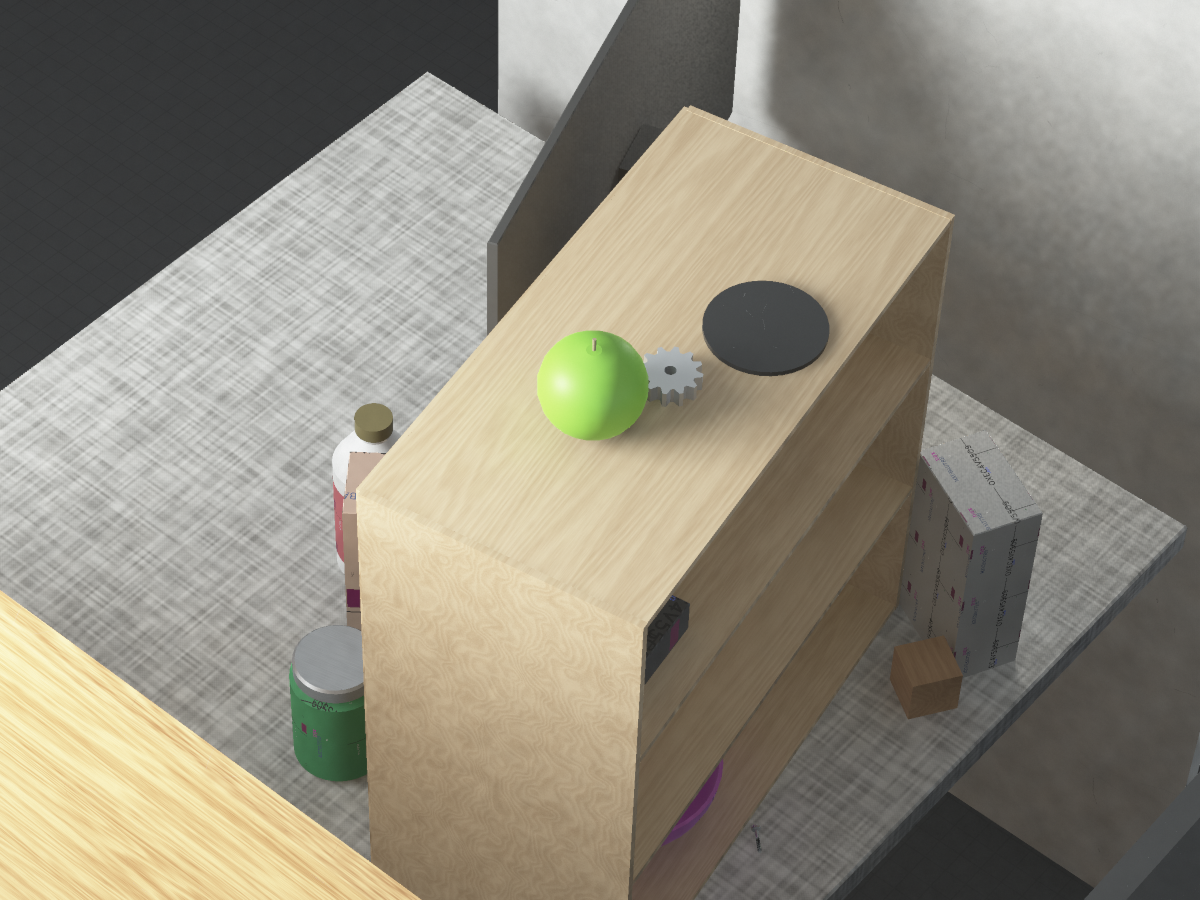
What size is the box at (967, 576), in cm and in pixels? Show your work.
Physical span ≈ 18.4 cm
Edge pixels: (956, 661), (988, 434)
Apparent span = √((988 - 956)² + (661 - 434)²) = 229 px
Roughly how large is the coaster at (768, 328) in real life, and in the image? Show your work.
Physical span ≈ 8.6 cm
Edge pixels: (702, 328), (828, 328)
Apparent span = 828 - 702 = 126 px
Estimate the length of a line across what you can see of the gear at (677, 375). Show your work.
Physical span ≈ 3.6 cm
Edge pixels: (648, 377), (702, 374)
Apparent span = √((702 - 648)² + (377 - 374)²) = 54 px
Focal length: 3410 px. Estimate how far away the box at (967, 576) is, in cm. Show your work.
Distance from the camera = focal length · physical span / apparent span = 3410 · 18.4 / 229 = 274.0 cm
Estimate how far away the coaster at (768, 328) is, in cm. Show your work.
Distance from the camera = focal length · physical span / apparent span = 3410 · 8.6 / 126 = 232.7 cm
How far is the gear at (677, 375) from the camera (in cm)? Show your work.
Distance from the camera = focal length · physical span / apparent span = 3410 · 3.6 / 54 = 227.3 cm
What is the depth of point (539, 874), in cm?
242.8
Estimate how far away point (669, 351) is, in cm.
230.8
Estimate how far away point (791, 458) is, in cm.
245.6
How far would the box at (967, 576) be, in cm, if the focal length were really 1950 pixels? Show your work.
Distance from the camera = focal length · physical span / apparent span = 1950 · 18.4 / 229 = 156.7 cm
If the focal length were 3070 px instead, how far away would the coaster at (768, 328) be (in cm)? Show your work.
Distance from the camera = focal length · physical span / apparent span = 3070 · 8.6 / 126 = 209.5 cm
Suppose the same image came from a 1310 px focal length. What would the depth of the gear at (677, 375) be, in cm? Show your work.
Distance from the camera = focal length · physical span / apparent span = 1310 · 3.6 / 54 = 87.3 cm
